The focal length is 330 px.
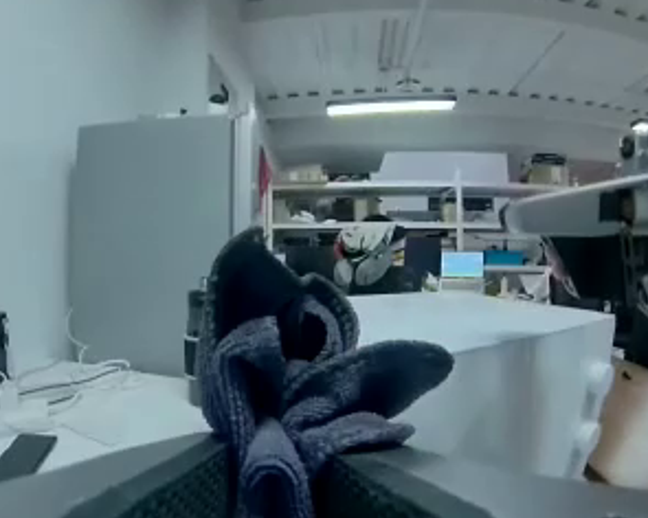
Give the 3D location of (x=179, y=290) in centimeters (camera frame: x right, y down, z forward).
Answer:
(-39.7, 8.7, 84.9)

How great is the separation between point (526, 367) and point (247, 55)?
2.552m

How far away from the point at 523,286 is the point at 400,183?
1565 millimetres

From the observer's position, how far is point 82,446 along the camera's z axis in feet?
1.351

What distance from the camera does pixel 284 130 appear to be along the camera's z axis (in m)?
3.826

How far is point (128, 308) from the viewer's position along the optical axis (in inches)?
32.79

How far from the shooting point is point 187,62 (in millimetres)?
1447

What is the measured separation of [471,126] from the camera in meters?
3.664

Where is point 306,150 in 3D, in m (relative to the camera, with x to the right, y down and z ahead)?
(-0.195, -1.345, 4.003)

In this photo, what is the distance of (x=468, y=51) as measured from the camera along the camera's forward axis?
2.650 meters

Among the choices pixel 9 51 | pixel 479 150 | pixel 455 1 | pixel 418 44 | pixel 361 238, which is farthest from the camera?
pixel 479 150

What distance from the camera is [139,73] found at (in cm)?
124.6

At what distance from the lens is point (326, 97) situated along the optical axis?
352.7cm

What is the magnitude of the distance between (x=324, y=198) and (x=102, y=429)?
376.3 cm

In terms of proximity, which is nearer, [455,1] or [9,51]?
[9,51]

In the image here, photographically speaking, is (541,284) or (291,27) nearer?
(291,27)

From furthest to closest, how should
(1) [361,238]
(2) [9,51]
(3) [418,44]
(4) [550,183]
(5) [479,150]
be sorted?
(5) [479,150] > (4) [550,183] > (3) [418,44] > (1) [361,238] > (2) [9,51]

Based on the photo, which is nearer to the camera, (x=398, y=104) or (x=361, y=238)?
(x=361, y=238)

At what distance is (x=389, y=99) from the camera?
2.843m

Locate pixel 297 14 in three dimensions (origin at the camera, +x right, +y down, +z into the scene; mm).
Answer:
(-124, -1657, 1965)

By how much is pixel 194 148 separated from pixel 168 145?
0.261 ft

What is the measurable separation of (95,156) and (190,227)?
0.377 m

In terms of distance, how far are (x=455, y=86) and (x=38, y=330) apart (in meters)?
3.975
